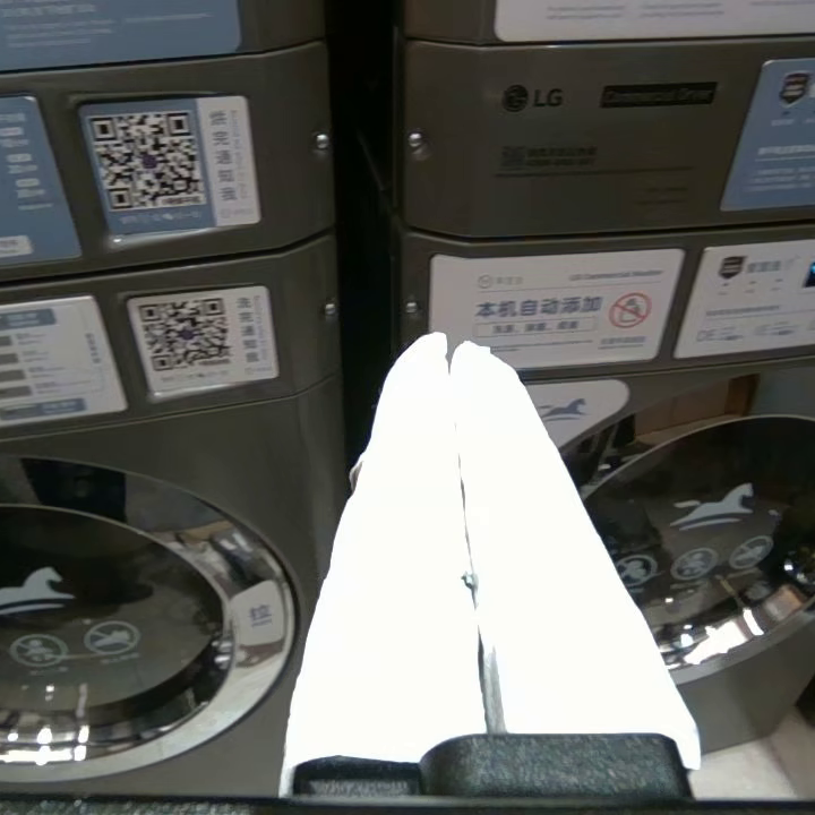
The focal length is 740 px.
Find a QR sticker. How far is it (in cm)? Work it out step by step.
Pixel: (202, 329)
Edge pixels: (139, 349), (273, 328)
Apparent size = √((273 - 139)² + (349 - 328)²) = 136 px
Actual size ≈ 10.2 cm
Depth = focal length · actual size / apparent size = 740 · 10.2 / 136 = 55.5 cm
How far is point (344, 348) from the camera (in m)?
0.66
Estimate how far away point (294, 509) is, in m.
0.71
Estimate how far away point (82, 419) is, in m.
0.59
